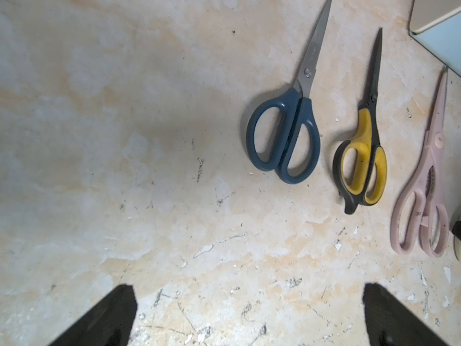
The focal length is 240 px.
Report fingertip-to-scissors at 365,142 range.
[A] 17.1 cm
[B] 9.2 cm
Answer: [A] 17.1 cm
